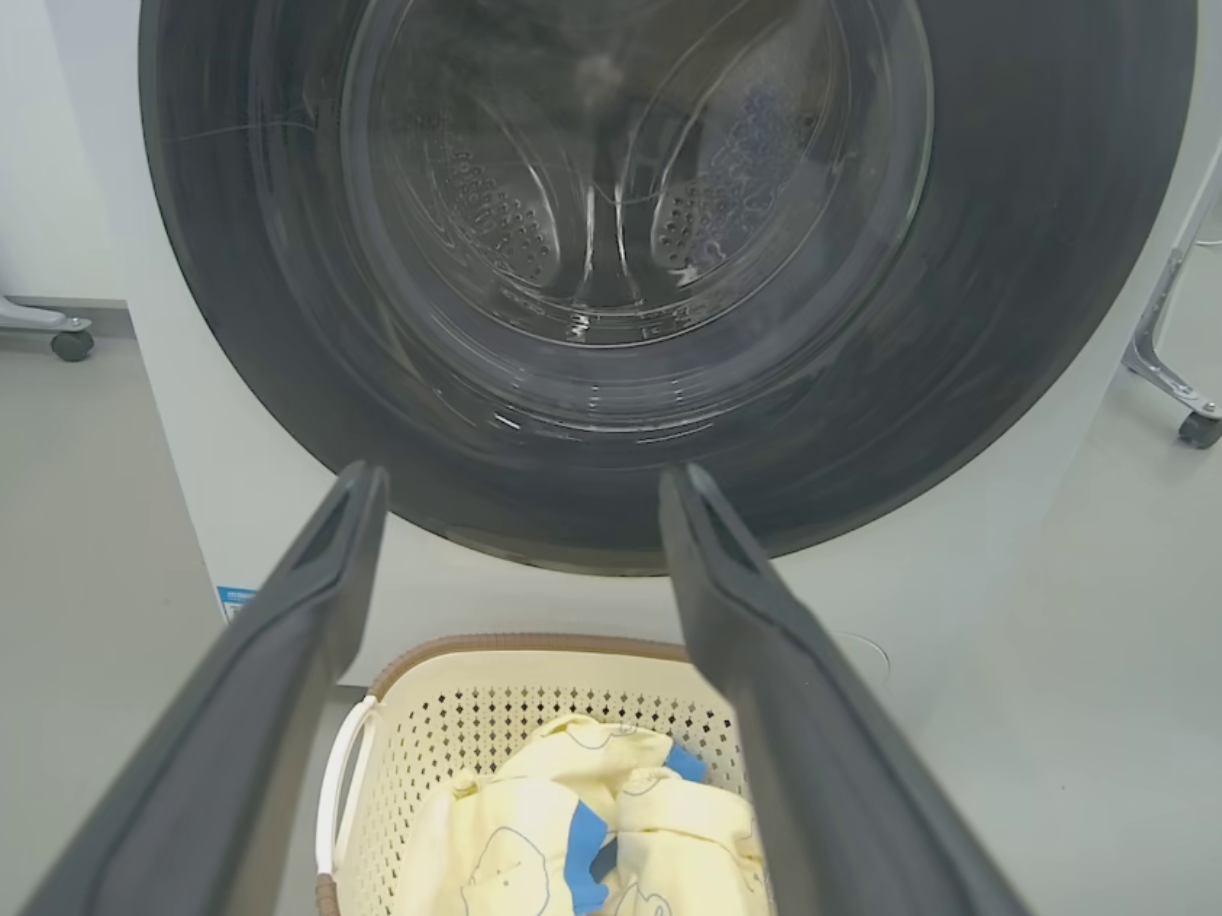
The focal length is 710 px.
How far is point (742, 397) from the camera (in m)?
0.423
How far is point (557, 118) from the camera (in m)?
0.398
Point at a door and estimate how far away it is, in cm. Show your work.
Location: (1044, 164)
Opposite edges: (164, 225), (1153, 225)
Size in pixels = 1153 - 164 = 989 px
Physical size ~ 47.8 cm
Depth = focal length * physical size / size in pixels = 710 * 47.8 / 989 = 34.3 cm
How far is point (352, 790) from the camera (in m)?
0.429
